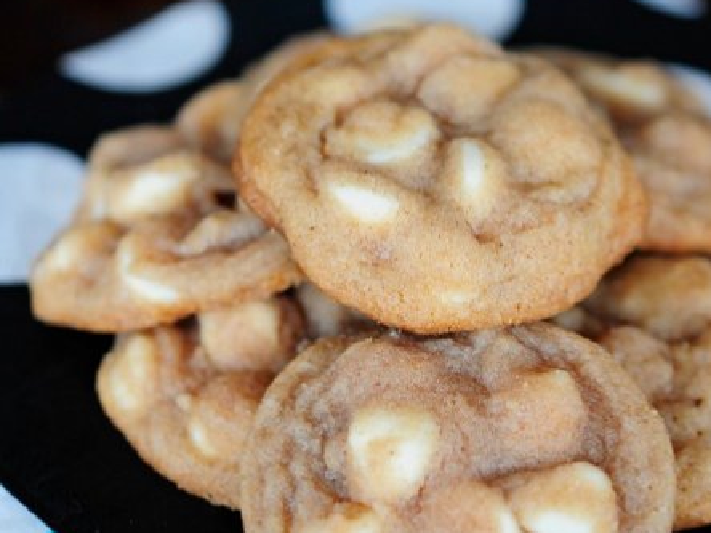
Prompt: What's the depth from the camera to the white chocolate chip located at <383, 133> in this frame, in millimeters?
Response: The depth is 318 millimeters.

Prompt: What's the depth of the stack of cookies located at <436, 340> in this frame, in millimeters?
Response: The depth is 315 millimeters.

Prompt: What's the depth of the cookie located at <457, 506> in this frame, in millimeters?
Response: The depth is 295 millimeters.

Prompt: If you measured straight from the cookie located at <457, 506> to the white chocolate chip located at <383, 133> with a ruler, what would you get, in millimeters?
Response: I'd say 62 millimeters.

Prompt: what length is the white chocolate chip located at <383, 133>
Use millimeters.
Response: Roughly 17 millimeters at its longest.

